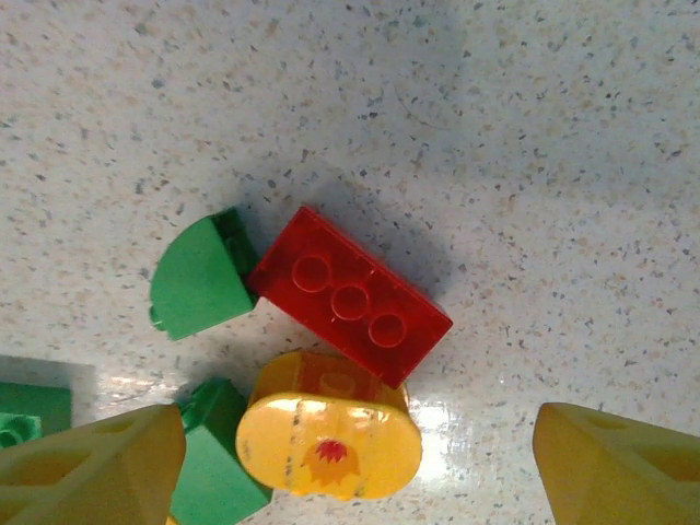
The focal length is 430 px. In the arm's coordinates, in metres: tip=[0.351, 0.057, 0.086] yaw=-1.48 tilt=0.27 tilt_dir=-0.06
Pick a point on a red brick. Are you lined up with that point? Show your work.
Red brick: pixel (350, 295)
Spot straight below the gripper: (350, 338)
Gap right in the image ≈ 0.000 m
Gap up in the image ≈ 0.015 m
Image right, in the arm's axes = (cos(yaw), sin(yaw)) = (cos(-1.48), sin(-1.48)) = (0.091, -0.996)
Image up, in the arm's axes = (-sin(yaw), cos(yaw)) = (0.996, 0.091)
Move = gap right * image right + gap up * image up = 0.000 * (0.091, -0.996) + 0.015 * (0.996, 0.091) = (0.015, 0.001) m
Target = tip + move = (0.351, 0.057) + (0.015, 0.001) = (0.366, 0.058) m
Distance to move = sqrt(0.015^2 + 0.001^2) = 0.015 m
Lined up (within 0.02 m)? 0.015 < 0.02, so yes
